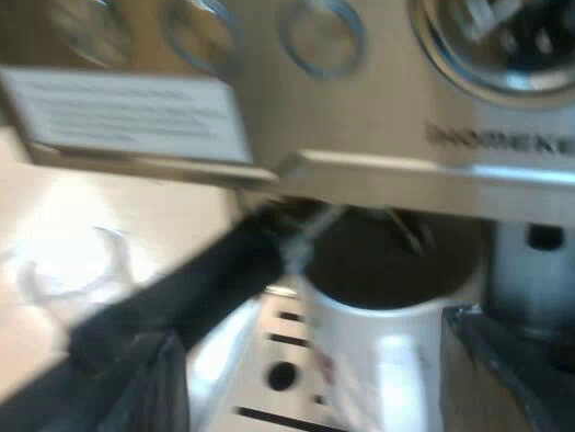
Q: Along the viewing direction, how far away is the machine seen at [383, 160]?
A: 173 mm
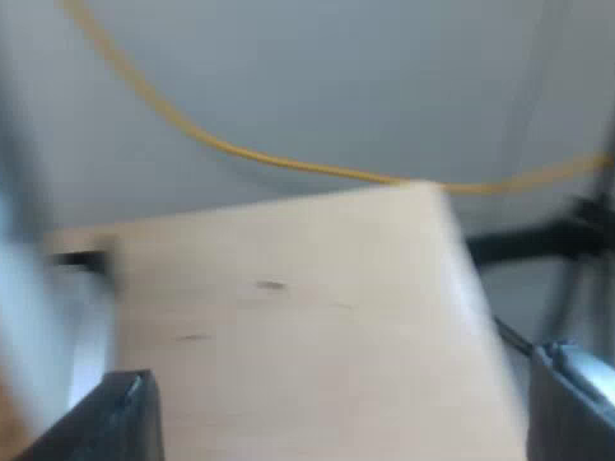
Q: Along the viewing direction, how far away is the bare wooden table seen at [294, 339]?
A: 599 mm
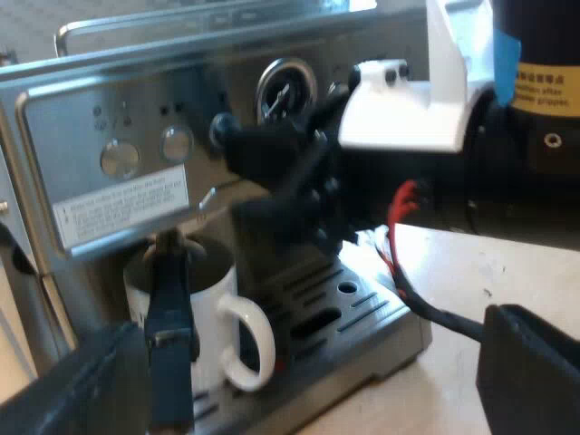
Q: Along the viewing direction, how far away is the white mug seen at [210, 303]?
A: 384 mm
